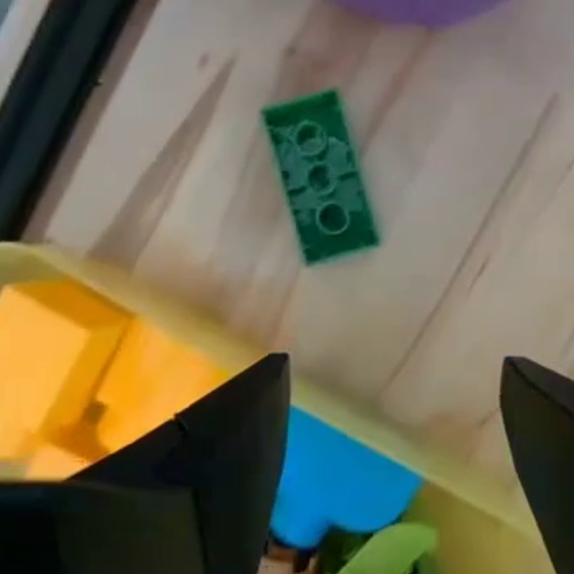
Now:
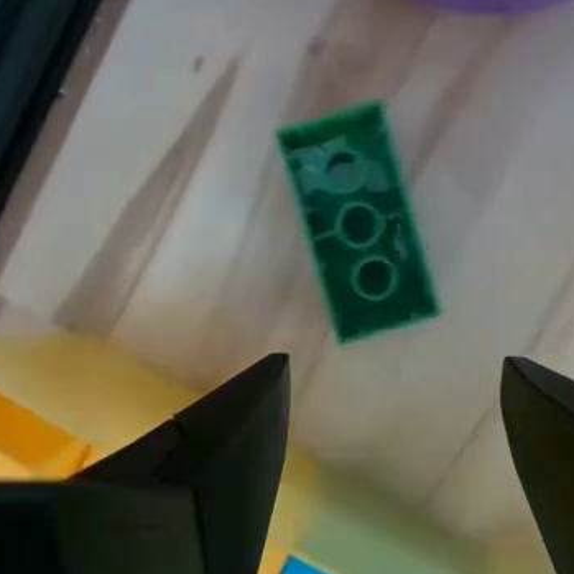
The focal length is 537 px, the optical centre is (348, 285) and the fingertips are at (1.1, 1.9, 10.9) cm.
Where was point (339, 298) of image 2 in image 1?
[306, 231]
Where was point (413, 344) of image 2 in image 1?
[363, 267]
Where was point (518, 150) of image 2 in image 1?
[443, 127]
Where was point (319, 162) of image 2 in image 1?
[292, 131]
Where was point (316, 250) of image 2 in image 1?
[289, 197]
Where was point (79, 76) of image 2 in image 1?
[113, 69]
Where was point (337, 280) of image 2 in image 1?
[305, 218]
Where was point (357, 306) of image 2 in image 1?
[320, 237]
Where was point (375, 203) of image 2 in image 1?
[333, 163]
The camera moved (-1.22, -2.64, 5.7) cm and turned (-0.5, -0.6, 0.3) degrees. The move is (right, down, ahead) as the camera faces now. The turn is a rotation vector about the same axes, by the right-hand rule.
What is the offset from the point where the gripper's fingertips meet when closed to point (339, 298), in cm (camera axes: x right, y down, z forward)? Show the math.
Same point in image 1: (306, 231)
Lens distortion: small
With the camera's turn undone = (306, 231) rotated by (0.5, 0.6, -0.3) degrees = (311, 227)
Shift in y = 227 - 298 = -71 px
Pixels from centre = 227 - 285 = -58 px
Depth = (focal length × move down - pixels from centre × move ahead) / shift = (537 × (-2.64) - (-58) × 5.7) / (-71) = (-1417.68 - (-330.6)) / (-71) = -1087.08 / (-71) = 15.3 cm
Right of the camera = (x - centre x) × depth / focal length = (339 - 348) × 15.3 / 537 = -0.3 cm
Down from the camera = (y - centre y) × depth / focal length = (298 - 285) × 15.3 / 537 = 0.4 cm
From the fingertips = (right, down, depth) - fingertips = (-0.3, 0.4, 15.3) - (1.1, 1.9, 10.9) = (-1.4, -1.5, 4.4) cm
Would closing now pinch that exact spot? no
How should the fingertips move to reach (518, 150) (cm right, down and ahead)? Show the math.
Same point in image 1: (443, 127)
Lens distortion: small
With the camera's turn undone = (443, 127) rotated by (0.5, 0.6, -0.3) degrees = (448, 121)
Shift in x = 448 - 518 = -70 px
Pixels from centre = 448 - 348 = 100 px
Depth = (focal length × move right - pixels from centre × move ahead) / shift = (537 × (-1.22) - 100 × 5.7) / (-70) = (-655.14 - 570) / (-70) = -1225.14 / (-70) = 17.5 cm
Right of the camera = (x - centre x) × depth / focal length = (518 - 348) × 17.5 / 537 = 5.5 cm
Down from the camera = (y - centre y) × depth / focal length = (150 - 285) × 17.5 / 537 = -4.4 cm
From the fingertips = (right, down, depth) - fingertips = (5.5, -4.4, 17.5) - (1.1, 1.9, 10.9) = (4.4, -6.3, 6.6) cm
Would closing now pinch that exact spot? no
